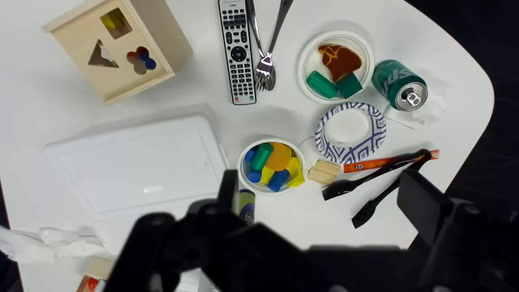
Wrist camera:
Question: Please tell me the depth of the wooden cube at (121, 52) as seen from the camera.
Answer: 45.0 centimeters

Question: Width of the green can at (399, 85) please.
Answer: 6.5 centimeters

Question: Calculate the distance from the wooden cube at (121, 52) to the green can at (399, 85).
Answer: 45.5 centimeters

